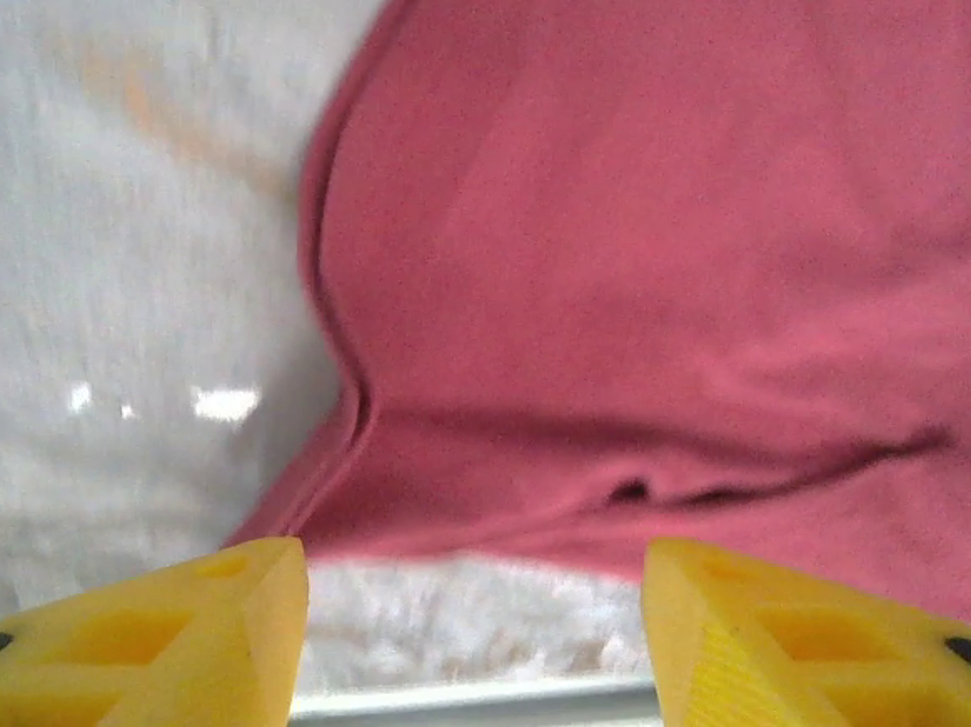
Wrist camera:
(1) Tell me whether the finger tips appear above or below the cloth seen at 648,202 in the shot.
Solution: below
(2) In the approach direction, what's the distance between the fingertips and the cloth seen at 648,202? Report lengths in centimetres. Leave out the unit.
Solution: 14.0
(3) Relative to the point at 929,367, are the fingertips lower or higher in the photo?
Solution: lower
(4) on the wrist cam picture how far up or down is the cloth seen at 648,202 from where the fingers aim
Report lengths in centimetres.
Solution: up 1.7
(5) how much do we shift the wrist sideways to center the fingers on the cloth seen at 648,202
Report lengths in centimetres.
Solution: right 5.6
